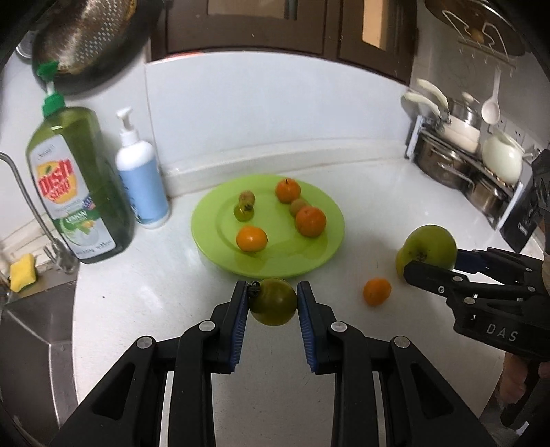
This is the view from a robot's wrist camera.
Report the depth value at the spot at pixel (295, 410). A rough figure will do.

Close to 6 inches.

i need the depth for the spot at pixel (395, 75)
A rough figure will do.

Looks like 17 inches.

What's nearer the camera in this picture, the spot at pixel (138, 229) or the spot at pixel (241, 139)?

The spot at pixel (138, 229) is closer to the camera.

